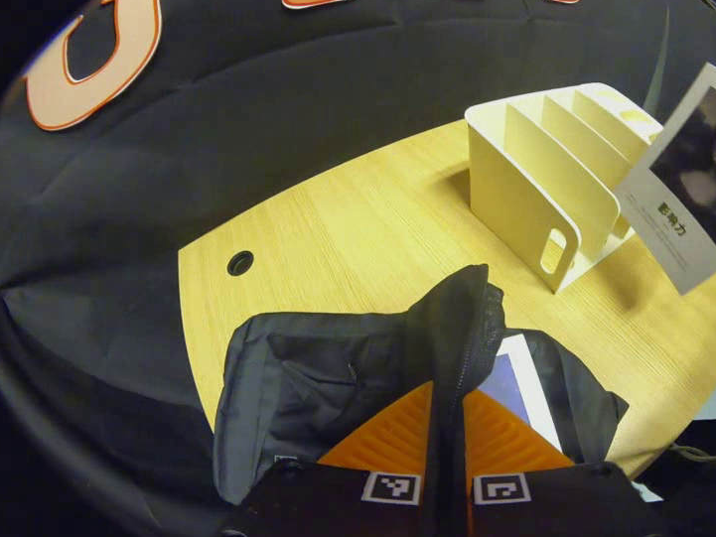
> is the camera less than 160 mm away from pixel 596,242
No
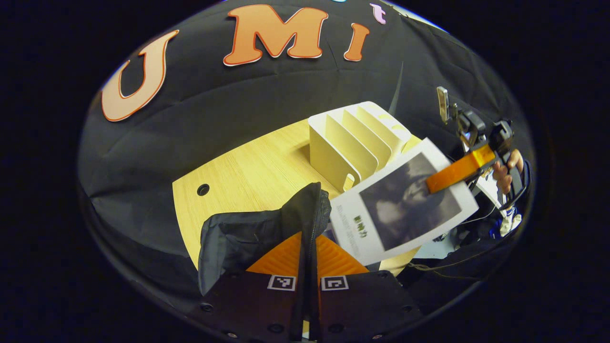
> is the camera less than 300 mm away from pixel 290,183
No
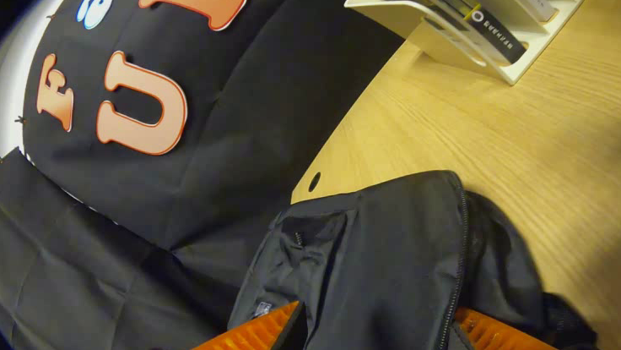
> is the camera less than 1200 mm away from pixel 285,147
Yes
